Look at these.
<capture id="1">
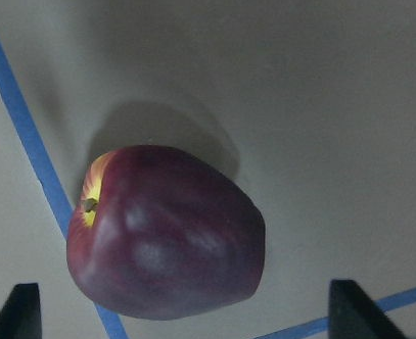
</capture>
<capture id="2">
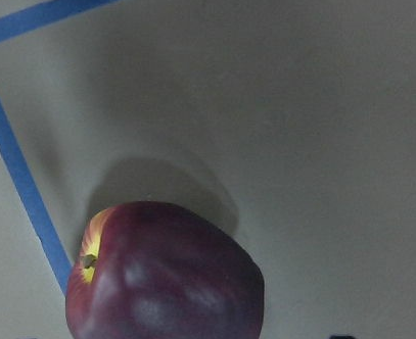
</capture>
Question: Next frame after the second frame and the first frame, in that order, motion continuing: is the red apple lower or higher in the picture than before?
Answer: Higher

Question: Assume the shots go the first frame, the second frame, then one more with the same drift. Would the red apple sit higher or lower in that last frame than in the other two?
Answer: Lower

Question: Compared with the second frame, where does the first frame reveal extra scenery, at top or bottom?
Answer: Bottom

